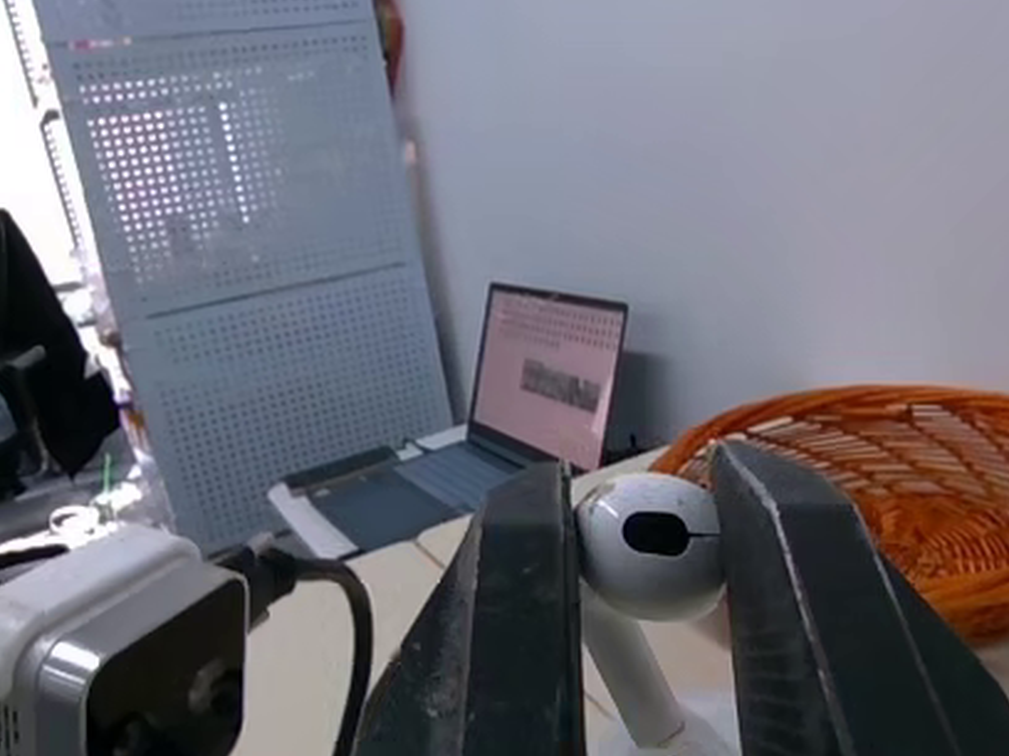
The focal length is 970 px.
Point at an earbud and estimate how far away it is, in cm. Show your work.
Position in the image: (649, 527)
Edge pixels: (650, 475), (650, 618)
Size in pixels = 618 - 475 = 143 px
Physical size ≈ 1.4 cm
Distance = focal length · physical size / size in pixels = 970 · 1.4 / 143 = 9.5 cm
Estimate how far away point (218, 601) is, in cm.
18.1
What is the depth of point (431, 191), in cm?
141.5
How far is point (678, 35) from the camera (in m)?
0.873
